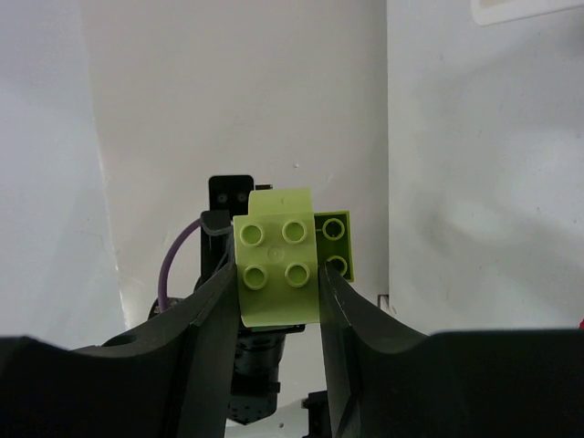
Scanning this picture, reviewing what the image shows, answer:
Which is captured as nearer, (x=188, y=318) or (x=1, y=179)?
(x=188, y=318)

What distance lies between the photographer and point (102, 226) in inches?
30.83

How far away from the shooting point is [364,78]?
663mm

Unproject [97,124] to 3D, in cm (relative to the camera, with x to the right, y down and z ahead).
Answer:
(-38.0, -18.8, 69.1)

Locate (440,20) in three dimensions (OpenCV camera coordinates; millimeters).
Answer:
(141, -194, 345)

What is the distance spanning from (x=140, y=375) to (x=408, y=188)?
1.605ft

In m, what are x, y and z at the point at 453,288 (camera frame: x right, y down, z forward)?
(0.158, 0.067, 0.356)

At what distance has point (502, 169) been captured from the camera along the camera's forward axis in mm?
248

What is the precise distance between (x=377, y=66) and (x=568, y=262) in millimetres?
560

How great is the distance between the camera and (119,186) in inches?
28.18

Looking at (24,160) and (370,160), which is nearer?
(370,160)

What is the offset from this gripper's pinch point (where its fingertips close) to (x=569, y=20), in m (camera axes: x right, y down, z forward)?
(0.142, -0.119, 0.028)

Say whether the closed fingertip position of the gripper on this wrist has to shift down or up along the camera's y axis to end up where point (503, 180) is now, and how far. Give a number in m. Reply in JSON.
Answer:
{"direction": "up", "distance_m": 0.048}

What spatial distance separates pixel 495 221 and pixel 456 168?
0.083 metres

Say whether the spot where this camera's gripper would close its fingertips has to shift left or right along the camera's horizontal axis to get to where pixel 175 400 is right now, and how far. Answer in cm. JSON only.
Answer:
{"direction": "left", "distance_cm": 1.6}

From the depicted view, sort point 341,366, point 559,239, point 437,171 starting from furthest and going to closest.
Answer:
point 437,171 → point 559,239 → point 341,366

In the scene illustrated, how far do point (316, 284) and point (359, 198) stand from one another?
1.937ft

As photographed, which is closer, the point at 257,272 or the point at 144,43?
the point at 257,272

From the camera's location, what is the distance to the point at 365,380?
0.178 ft

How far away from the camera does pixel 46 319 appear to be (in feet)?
2.733

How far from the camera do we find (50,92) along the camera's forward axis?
722 millimetres

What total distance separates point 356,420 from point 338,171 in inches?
25.77

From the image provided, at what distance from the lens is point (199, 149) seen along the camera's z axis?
69.8 centimetres

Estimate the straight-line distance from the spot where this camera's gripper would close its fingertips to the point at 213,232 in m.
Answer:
0.113

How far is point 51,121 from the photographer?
73.6 centimetres

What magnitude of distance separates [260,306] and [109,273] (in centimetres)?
78.1

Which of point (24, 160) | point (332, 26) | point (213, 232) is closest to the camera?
point (213, 232)
